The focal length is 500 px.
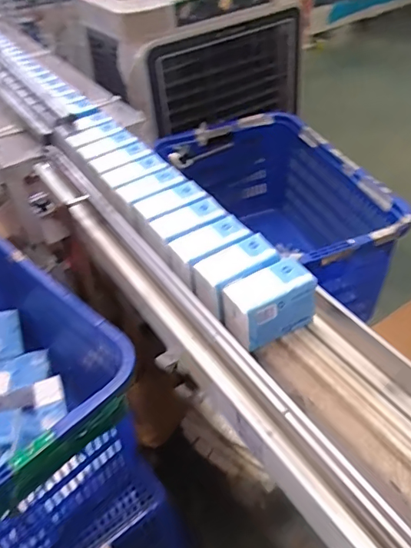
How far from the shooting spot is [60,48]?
8.394 feet

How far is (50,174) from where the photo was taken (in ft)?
3.921

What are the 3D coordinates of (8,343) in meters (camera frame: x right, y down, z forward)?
(-0.512, 0.178, 1.304)

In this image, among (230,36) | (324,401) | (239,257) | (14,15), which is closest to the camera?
(324,401)

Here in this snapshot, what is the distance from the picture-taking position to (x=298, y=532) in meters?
1.321

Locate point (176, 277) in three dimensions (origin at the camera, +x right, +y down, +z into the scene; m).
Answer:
(-0.047, 0.004, 0.807)

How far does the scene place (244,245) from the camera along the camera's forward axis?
766 mm

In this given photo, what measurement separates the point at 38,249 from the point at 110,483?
2.189 ft

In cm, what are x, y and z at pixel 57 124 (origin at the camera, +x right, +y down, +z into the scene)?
(-34.4, -34.7, 114.1)

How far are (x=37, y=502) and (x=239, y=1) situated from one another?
4.839 feet

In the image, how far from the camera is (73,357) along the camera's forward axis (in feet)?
4.343

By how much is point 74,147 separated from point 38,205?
186 mm

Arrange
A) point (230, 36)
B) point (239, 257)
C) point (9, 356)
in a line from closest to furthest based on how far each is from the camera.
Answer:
point (239, 257)
point (9, 356)
point (230, 36)

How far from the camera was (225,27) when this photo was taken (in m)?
1.535

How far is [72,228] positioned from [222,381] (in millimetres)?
501

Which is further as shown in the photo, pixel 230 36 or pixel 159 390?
pixel 230 36

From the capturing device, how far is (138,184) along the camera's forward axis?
92.4 centimetres

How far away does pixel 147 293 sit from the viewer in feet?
2.753

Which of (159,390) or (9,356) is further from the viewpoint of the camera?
(9,356)

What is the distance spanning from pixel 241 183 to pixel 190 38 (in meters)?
0.516

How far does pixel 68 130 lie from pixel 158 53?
1.690 feet

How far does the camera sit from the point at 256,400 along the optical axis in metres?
0.652

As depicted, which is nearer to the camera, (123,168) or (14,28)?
(123,168)
